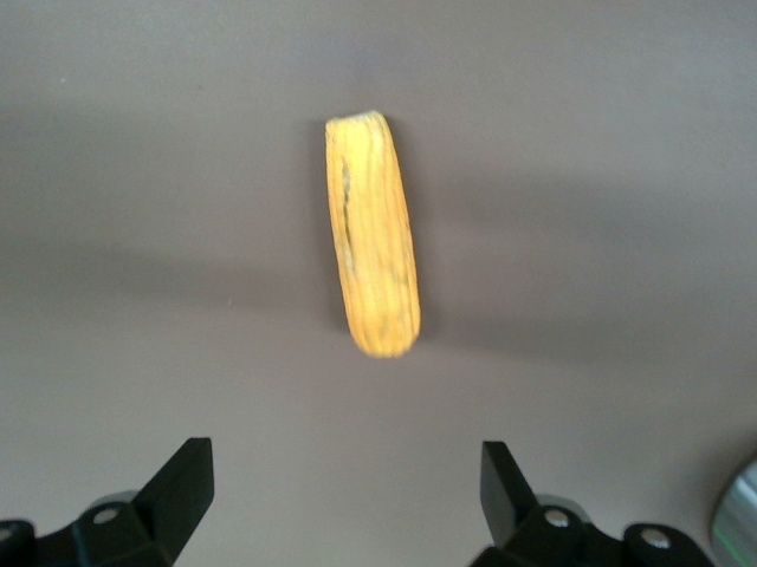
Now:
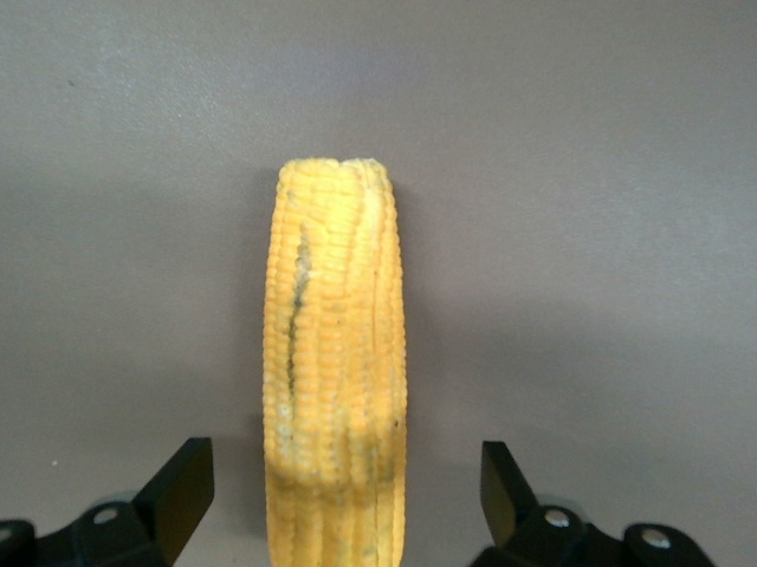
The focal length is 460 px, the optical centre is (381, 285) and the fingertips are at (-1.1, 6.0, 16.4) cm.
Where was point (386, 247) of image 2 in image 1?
[388, 161]
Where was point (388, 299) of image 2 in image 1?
[393, 190]
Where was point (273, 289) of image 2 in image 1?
[332, 193]
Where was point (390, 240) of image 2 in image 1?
[390, 157]
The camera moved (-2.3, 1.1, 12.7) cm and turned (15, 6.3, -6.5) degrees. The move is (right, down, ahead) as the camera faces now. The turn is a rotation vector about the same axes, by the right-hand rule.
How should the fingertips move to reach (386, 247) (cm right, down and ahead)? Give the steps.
Match in image 1: (388, 161)
Lens distortion: small
With the camera's turn undone = (388, 161) rotated by (-15, -6.3, 6.5) degrees = (345, 283)
Disparity in x = 345 - 386 = -41 px
Pixels from centre = 345 - 381 = -36 px
Depth = (focal length * move right - pixels from centre * move ahead) / disparity = (460 * (-2.3) - (-36) * 12.7) / (-41) = (-1058 - (-457.2)) / (-41) = -600.8 / (-41) = 14.7 cm
Right of the camera = (x - centre x) * depth / focal length = (386 - 381) * 14.7 / 460 = 0.2 cm
Down from the camera = (y - centre y) * depth / focal length = (247 - 285) * 14.7 / 460 = -1.2 cm
Offset = (right, down, depth) - fingertips = (0.2, -1.2, 14.7) - (-1.1, 6.0, 16.4) = (1.3, -7.2, -1.7) cm
Between the fingers? no
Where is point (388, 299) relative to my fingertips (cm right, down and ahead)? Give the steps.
Match in image 1: (393, 190)
Lens distortion: small
With the camera's turn undone = (393, 190) rotated by (-15, -6.3, 6.5) degrees = (346, 311)
Disparity in x = 346 - 388 = -42 px
Pixels from centre = 346 - 381 = -35 px
Depth = (focal length * move right - pixels from centre * move ahead) / disparity = (460 * (-2.3) - (-35) * 12.7) / (-42) = (-1058 - (-444.5)) / (-42) = -613.5 / (-42) = 14.6 cm
Right of the camera = (x - centre x) * depth / focal length = (388 - 381) * 14.6 / 460 = 0.2 cm
Down from the camera = (y - centre y) * depth / focal length = (299 - 285) * 14.6 / 460 = 0.4 cm
Offset = (right, down, depth) - fingertips = (0.2, 0.4, 14.6) - (-1.1, 6.0, 16.4) = (1.3, -5.6, -1.8) cm
Between the fingers? no
